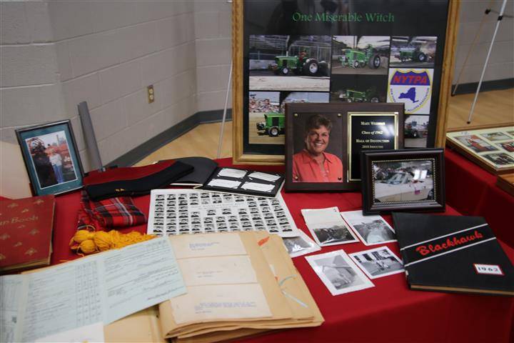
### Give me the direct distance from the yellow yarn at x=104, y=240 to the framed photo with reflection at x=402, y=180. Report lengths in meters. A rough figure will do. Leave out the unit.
0.83

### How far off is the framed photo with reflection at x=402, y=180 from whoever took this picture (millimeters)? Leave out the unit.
2042

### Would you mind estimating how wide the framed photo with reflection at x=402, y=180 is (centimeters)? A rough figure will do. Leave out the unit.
22

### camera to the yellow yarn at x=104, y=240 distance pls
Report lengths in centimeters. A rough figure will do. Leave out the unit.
182

